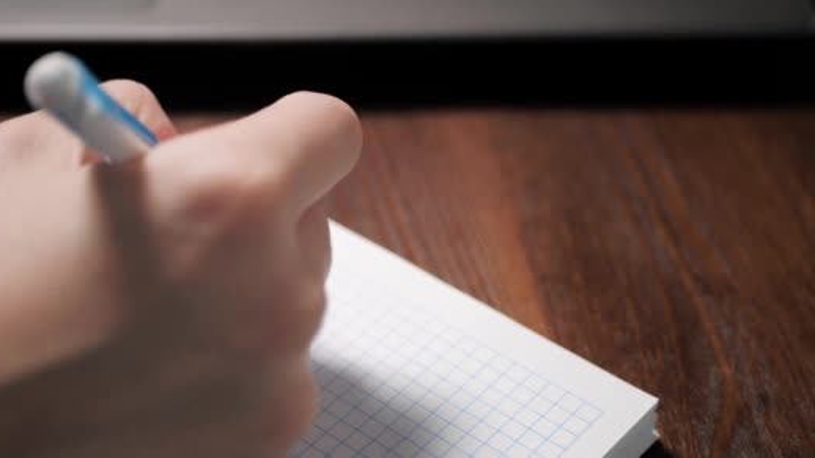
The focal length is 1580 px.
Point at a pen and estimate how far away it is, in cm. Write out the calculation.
Location: (85, 107)
Edges: (32, 63), (142, 153)
Span in pixels = sqrt((142 - 32)**2 + (153 - 63)**2) = 142 px
True span ~ 2.8 cm
Distance = focal length * true span / span in pixels = 1580 * 2.8 / 142 = 31.2 cm
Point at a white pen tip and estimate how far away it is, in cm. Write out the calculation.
Location: (52, 82)
Edges: (40, 107), (66, 54)
Span in pixels = sqrt((66 - 40)**2 + (107 - 54)**2) = 59 px
True span ~ 1.1 cm
Distance = focal length * true span / span in pixels = 1580 * 1.1 / 59 = 29.5 cm
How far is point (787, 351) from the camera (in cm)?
44.9
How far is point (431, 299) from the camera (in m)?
0.45
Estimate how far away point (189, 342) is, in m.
0.32
